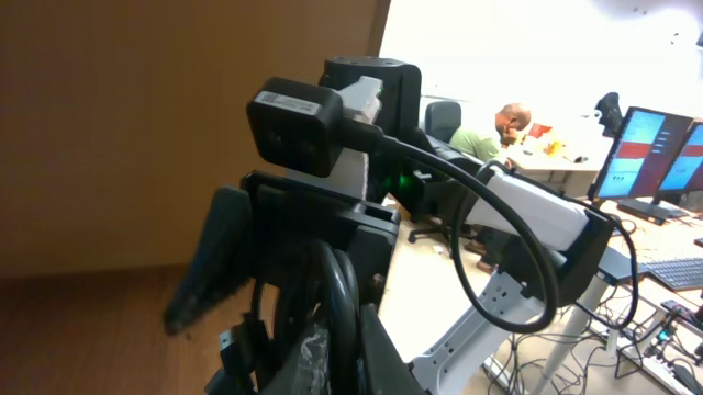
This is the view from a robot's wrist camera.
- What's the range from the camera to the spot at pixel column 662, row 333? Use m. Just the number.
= 1.22
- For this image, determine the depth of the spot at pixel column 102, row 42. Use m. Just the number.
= 0.63
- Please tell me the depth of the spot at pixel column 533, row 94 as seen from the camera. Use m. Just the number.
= 3.08
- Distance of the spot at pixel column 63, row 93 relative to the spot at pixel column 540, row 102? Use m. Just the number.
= 3.39
